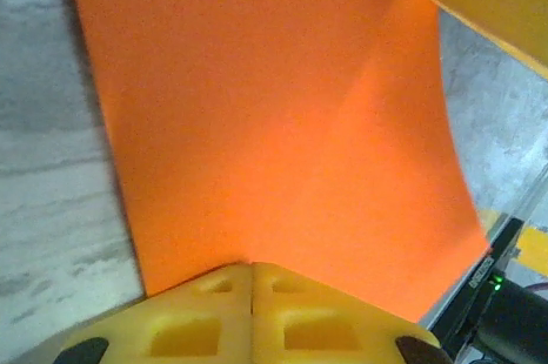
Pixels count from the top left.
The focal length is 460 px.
Query: Is the gap between the fingertips and the orange paper sheet at (266, 63) smaller than 0.8 inches? (Y/N)
Result: N.
